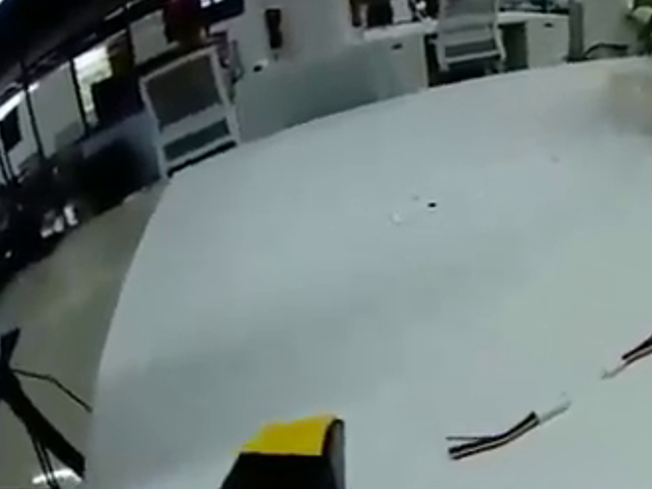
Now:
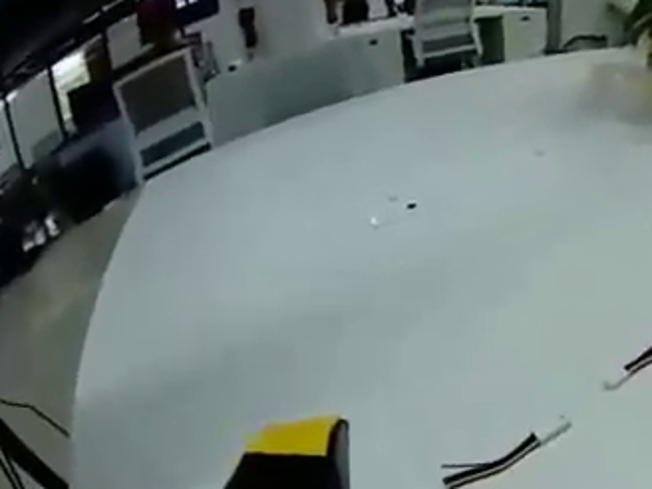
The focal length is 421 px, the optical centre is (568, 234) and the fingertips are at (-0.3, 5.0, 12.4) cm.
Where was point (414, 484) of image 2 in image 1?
[420, 454]
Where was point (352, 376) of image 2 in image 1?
[365, 361]
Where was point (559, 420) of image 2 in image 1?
[560, 398]
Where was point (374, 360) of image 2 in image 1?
[387, 346]
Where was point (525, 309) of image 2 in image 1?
[533, 302]
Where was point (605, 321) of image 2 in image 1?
[606, 314]
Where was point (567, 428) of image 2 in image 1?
[566, 408]
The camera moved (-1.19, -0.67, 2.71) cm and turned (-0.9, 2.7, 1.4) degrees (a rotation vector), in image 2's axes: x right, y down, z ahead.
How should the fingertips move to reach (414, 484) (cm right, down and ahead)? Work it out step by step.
In image 1: (420, 454)
Lens distortion: too large to triangulate
Depth by eye ≈ 21.2 cm
Right of the camera ≈ -9.4 cm
Down from the camera ≈ 15.3 cm
From the fingertips = (right, down, depth) − fingertips = (-9.4, 15.3, 21.2) − (-0.3, 5.0, 12.4) = (-9.1, 10.3, 8.8) cm
Would the fingertips close on that exact spot? no
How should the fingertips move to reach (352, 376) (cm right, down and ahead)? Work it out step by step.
In image 1: (365, 361)
Lens distortion: too large to triangulate
Depth by eye ≈ 27.5 cm
Right of the camera ≈ -16.3 cm
Down from the camera ≈ 10.8 cm
From the fingertips = (right, down, depth) − fingertips = (-16.3, 10.8, 27.5) − (-0.3, 5.0, 12.4) = (-16.0, 5.8, 15.1) cm
Would the fingertips close on that exact spot? no
